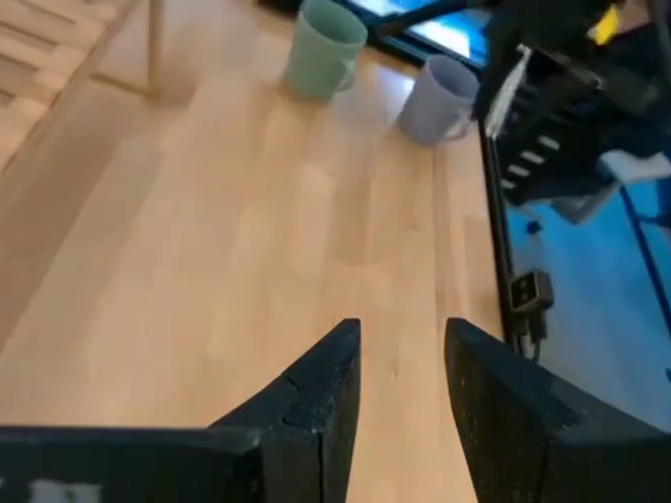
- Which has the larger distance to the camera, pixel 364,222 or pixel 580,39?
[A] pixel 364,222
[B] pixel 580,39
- [A] pixel 364,222
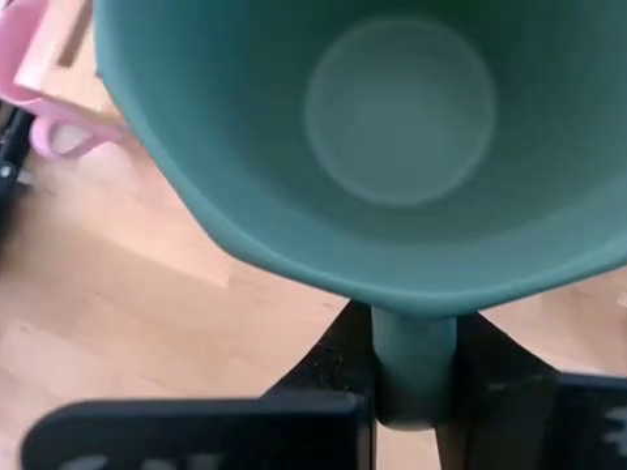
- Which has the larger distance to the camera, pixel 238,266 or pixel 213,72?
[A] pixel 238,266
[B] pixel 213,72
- [A] pixel 238,266
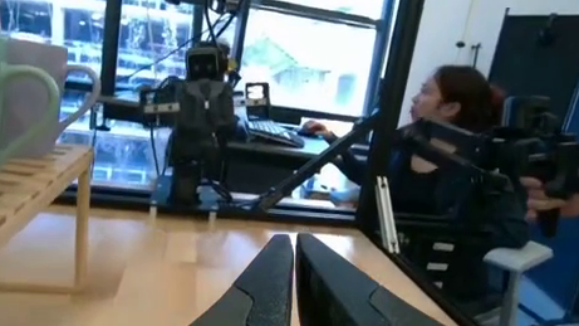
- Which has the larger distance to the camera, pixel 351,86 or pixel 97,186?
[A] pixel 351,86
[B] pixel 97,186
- [A] pixel 351,86
